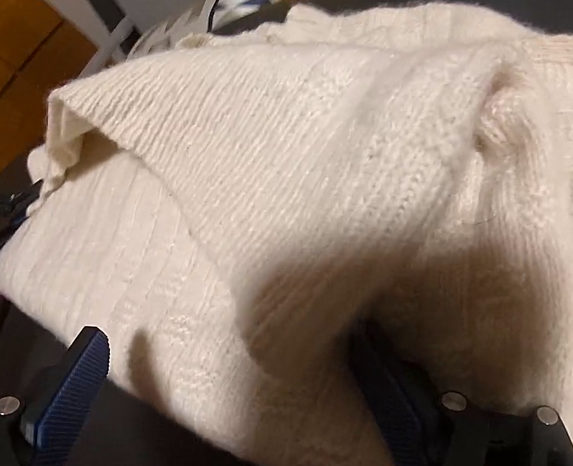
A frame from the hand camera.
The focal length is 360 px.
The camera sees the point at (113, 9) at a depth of 96.6 centimetres.
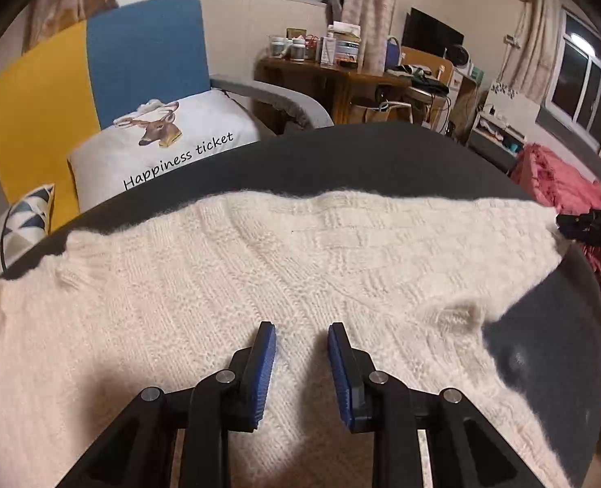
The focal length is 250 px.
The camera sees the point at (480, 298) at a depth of 13.7 centimetres.
